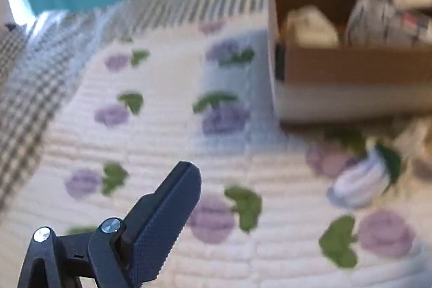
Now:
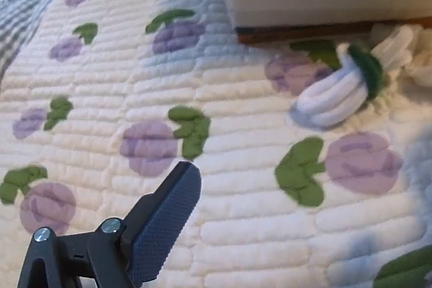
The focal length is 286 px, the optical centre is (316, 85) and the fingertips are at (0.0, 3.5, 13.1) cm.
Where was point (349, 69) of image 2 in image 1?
[375, 160]
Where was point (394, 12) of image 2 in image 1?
[412, 107]
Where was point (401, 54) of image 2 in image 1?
[417, 147]
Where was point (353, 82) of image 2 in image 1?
[379, 172]
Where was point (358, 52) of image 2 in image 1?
[382, 145]
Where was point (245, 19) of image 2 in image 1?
[289, 115]
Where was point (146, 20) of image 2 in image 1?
[192, 98]
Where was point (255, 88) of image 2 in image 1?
[297, 173]
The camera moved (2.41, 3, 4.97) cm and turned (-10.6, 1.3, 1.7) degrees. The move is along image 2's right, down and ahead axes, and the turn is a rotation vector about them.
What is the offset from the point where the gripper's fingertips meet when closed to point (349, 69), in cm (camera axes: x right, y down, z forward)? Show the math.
Match in image 1: (375, 160)
Lens distortion: too large to triangulate
Estimated depth ~ 19.3 cm
Right of the camera = (x - centre x) * depth / focal length = (349 - 316) * 19.3 / 286 = 2.2 cm
Down from the camera = (y - centre y) * depth / focal length = (69 - 85) * 19.3 / 286 = -1.1 cm
Offset = (right, down, depth) - fingertips = (2.2, -1.1, 19.3) - (0.0, 3.5, 13.1) = (2.2, -4.6, 6.2) cm
Between the fingers? no
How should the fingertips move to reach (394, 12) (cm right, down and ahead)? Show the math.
Match in image 1: (412, 107)
Lens distortion: too large to triangulate
Estimated depth ~ 23.0 cm
Right of the camera ~ 6.6 cm
Down from the camera ~ -6.1 cm
Offset = (right, down, depth) - fingertips = (6.6, -6.1, 23.0) - (0.0, 3.5, 13.1) = (6.6, -9.6, 9.9) cm
Between the fingers? no
